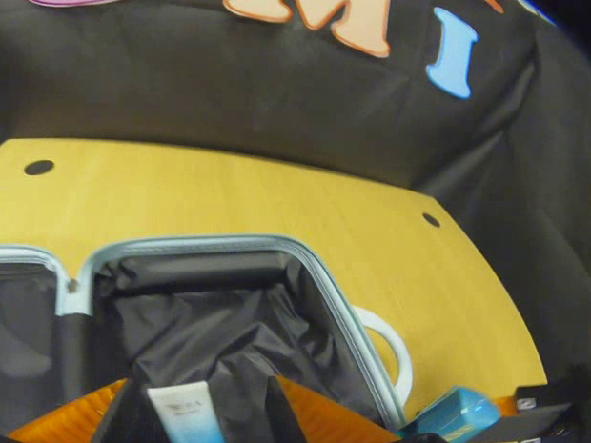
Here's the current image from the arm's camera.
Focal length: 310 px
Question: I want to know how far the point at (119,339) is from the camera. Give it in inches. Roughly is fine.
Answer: 8 inches

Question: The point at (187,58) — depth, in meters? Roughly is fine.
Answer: 0.44 meters

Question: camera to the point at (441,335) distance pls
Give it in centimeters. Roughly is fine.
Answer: 40 centimeters

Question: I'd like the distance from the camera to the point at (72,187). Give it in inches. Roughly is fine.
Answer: 15 inches

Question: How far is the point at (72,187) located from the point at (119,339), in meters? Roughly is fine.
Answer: 0.31 meters

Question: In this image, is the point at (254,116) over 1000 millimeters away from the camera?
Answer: no

